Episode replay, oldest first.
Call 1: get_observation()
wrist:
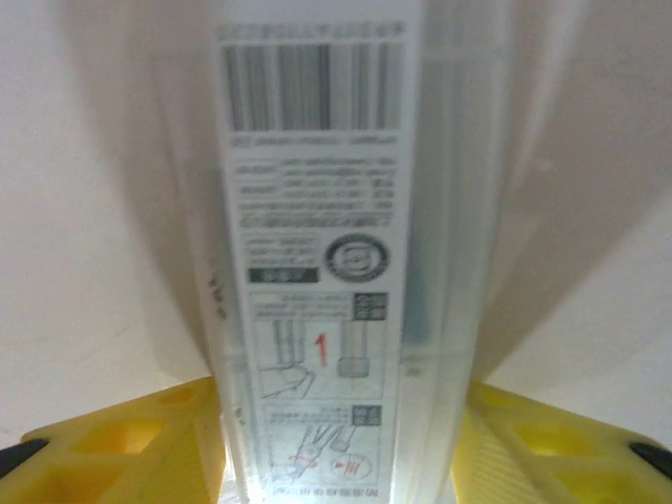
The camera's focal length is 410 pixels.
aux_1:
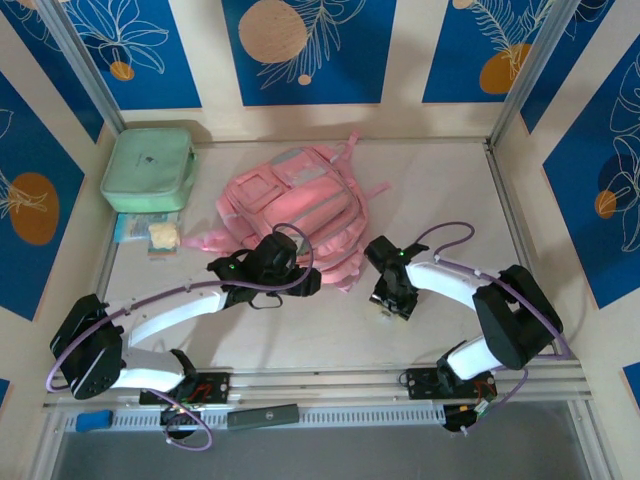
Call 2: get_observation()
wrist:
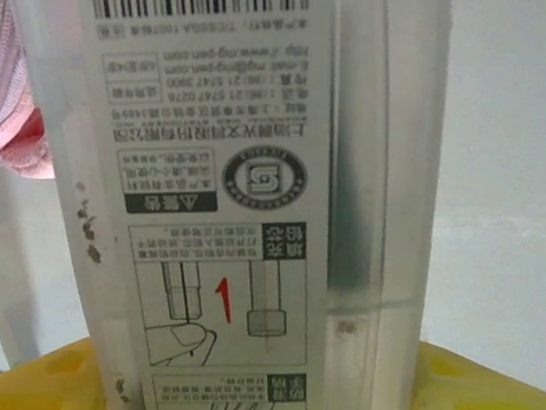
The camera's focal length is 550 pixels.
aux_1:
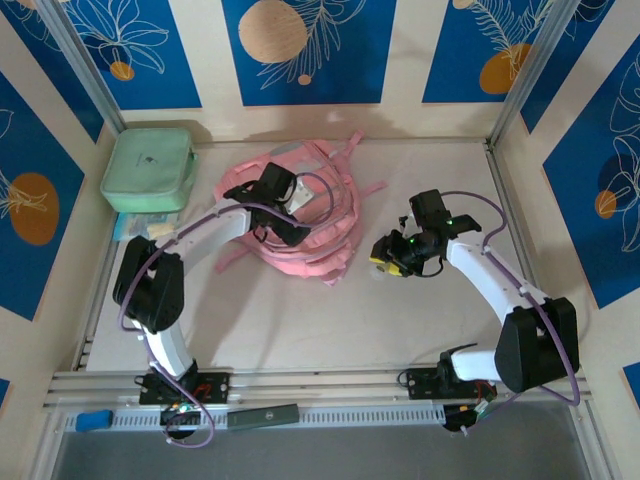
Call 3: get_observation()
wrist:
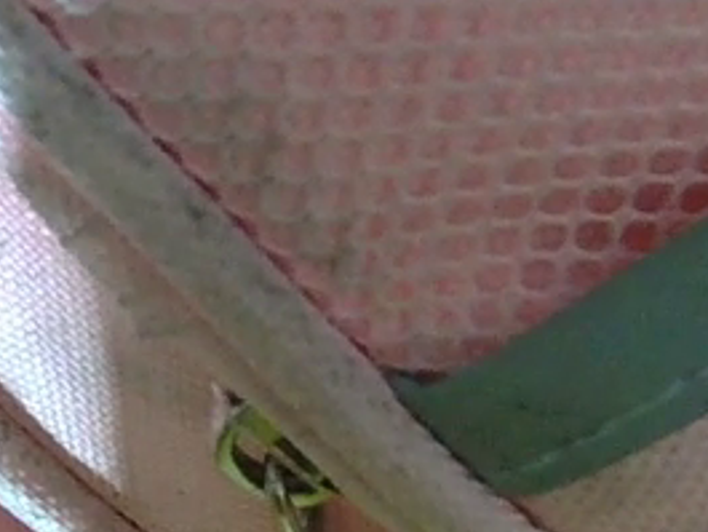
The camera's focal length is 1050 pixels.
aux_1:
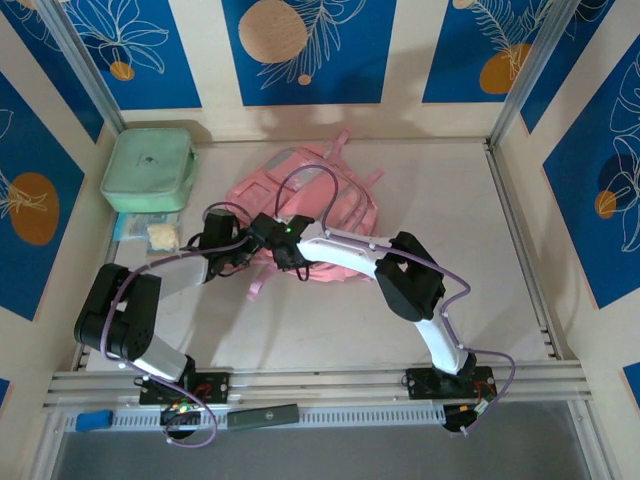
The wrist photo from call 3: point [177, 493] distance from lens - 0.081 m.
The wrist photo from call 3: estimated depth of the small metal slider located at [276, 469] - 0.074 m.
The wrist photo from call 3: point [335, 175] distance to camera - 0.064 m.
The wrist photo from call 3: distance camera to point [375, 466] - 0.067 m.
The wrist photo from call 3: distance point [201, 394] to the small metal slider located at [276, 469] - 0.008 m.
